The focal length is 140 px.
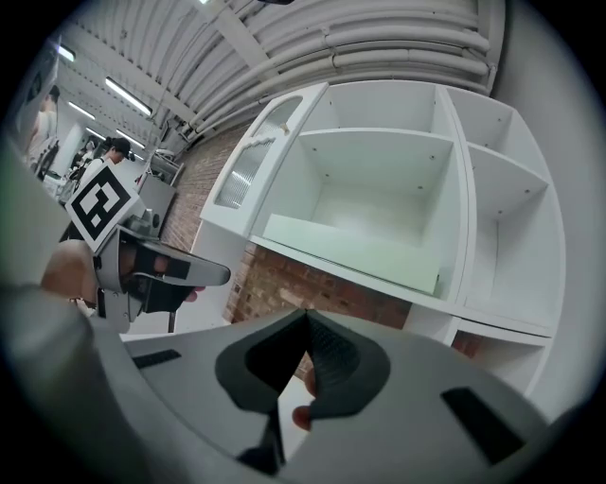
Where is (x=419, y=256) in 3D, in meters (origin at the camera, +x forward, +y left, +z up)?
(0.170, -0.160, -0.022)

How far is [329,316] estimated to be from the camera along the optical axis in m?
0.09

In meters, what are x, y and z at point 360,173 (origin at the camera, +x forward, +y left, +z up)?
(0.418, -0.172, 0.216)

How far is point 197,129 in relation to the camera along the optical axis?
5.243 feet

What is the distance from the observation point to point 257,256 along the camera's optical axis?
0.70 m

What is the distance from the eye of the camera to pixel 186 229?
1.21 m

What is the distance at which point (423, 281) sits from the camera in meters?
0.16

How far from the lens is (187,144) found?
206.7cm

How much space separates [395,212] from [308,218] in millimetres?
305

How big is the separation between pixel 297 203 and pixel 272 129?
0.948ft

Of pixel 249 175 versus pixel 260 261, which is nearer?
pixel 249 175

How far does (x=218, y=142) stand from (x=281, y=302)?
7.069 ft

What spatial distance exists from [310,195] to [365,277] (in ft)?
1.24

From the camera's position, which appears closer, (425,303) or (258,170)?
(425,303)

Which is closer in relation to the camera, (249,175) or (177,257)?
(177,257)

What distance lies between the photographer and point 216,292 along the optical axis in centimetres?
57.3

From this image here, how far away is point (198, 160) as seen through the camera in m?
1.70

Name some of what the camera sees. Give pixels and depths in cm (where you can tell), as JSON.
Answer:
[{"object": "open white cabinet", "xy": [454, 199]}, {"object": "pale green flat board", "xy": [350, 254], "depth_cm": 21.6}]
